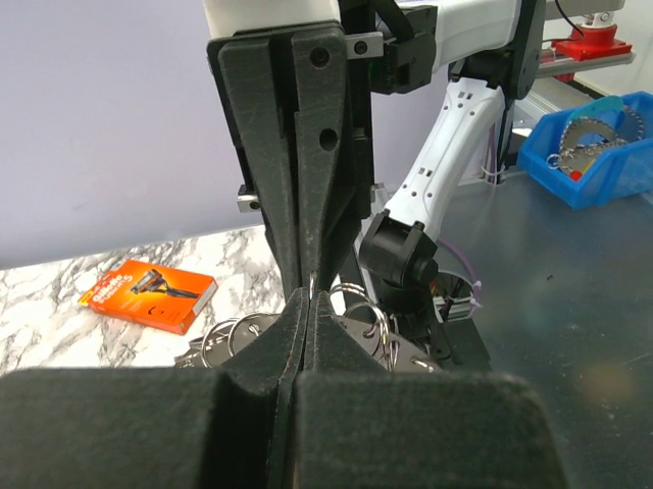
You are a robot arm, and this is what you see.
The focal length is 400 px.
Compute the depth of the spot at (605,310) in camera coordinates. Report lengths in millimetres. 523
Compute the depth of the spot at (346,238) in camera coordinates. Report lengths in millimetres. 182
Compute the depth of the spot at (84,292) in camera coordinates. Report lengths in millimetres. 667
Compute the depth of the spot at (4,362) in camera coordinates. Report lengths in millimetres. 574
Compute the depth of the spot at (604,381) in camera coordinates. Report lengths in millimetres. 453
Compute the depth of the spot at (57,76) in camera coordinates. Report lengths in millimetres. 591
Depth reading at the spot at (600,228)? Report lengths in millimetres. 637
